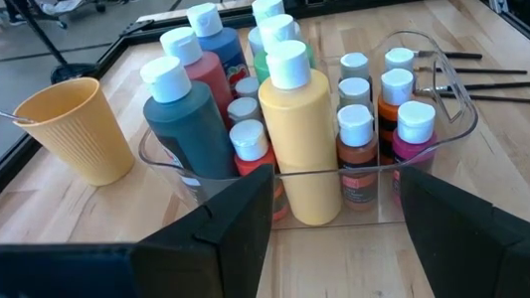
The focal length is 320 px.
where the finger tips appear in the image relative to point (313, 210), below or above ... above
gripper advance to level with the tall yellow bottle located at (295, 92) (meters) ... 0.106
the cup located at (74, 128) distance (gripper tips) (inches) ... 12.2
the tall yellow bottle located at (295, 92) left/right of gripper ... left
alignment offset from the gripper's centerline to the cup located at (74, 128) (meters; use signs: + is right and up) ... (-0.238, -0.056)
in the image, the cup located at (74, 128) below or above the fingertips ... above
